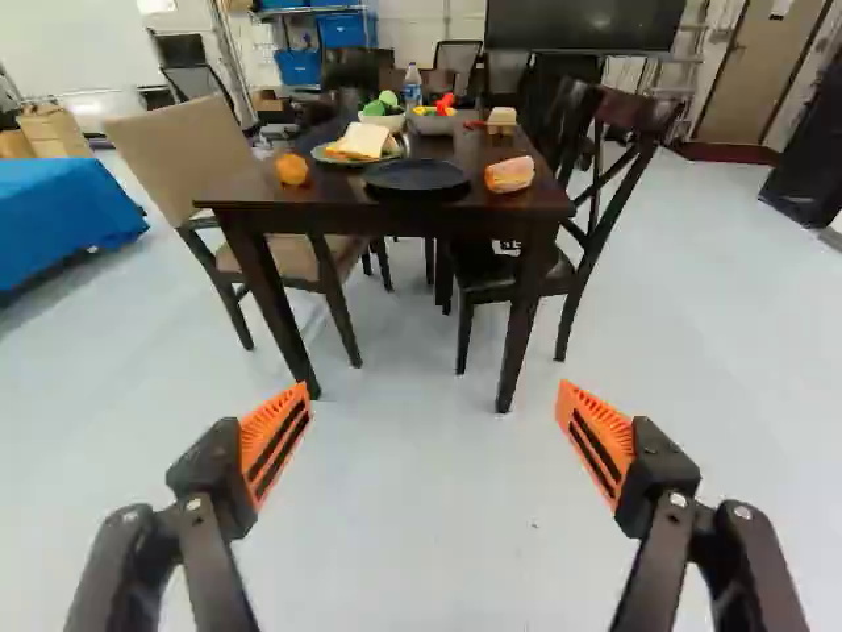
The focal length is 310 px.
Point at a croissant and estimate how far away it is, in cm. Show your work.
Location: (511, 173)
Endpoints: (484, 182), (534, 169)
Span in pixels = √((534 − 484)² + (182 − 169)²) = 52 px
Actual span ≈ 10.7 cm
Depth = focal length × actual span ÷ span in pixels = 310 × 10.7 ÷ 52 = 63.8 cm
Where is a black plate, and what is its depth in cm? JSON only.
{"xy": [415, 175], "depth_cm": 75.0}
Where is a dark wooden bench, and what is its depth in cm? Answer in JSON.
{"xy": [315, 194], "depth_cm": 66.3}
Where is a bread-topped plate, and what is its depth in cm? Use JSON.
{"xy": [344, 159], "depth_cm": 84.1}
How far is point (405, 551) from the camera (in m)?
0.812
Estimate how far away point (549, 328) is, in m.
1.428
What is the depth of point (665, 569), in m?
0.085
